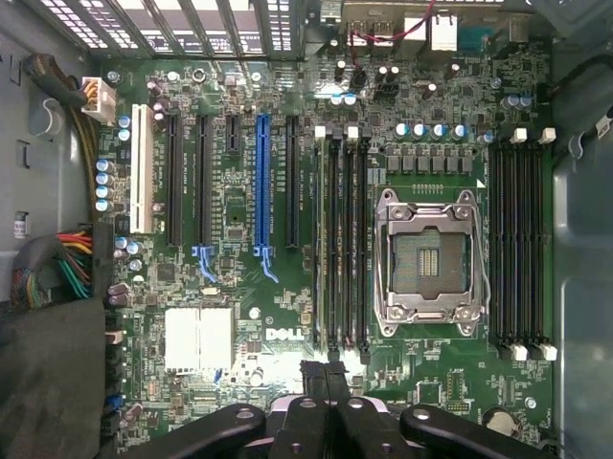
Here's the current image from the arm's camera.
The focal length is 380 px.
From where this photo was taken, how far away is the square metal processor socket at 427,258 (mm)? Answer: Around 268 millimeters.
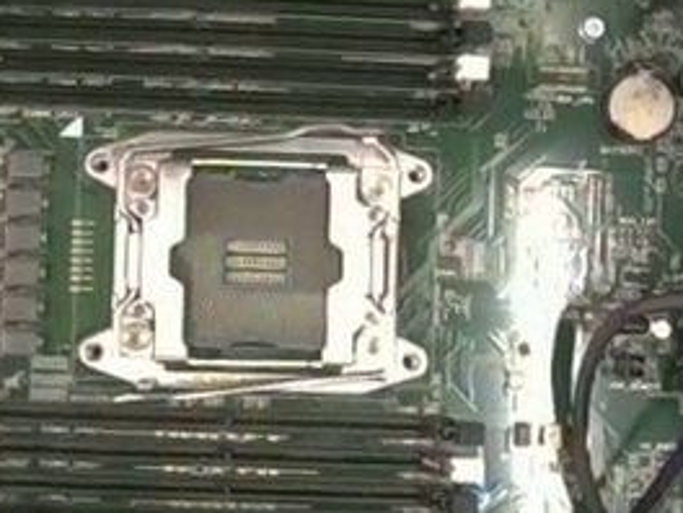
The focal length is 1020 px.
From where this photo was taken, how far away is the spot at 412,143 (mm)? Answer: Around 319 millimeters.
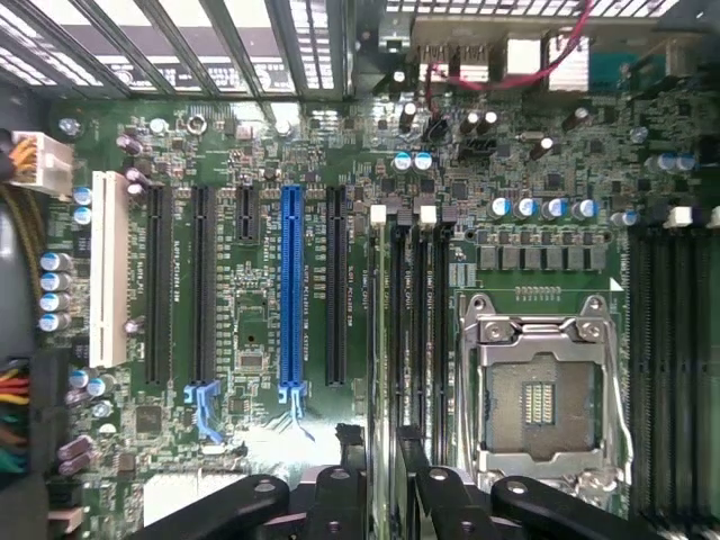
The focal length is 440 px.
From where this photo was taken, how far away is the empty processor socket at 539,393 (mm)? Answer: Around 211 millimeters.
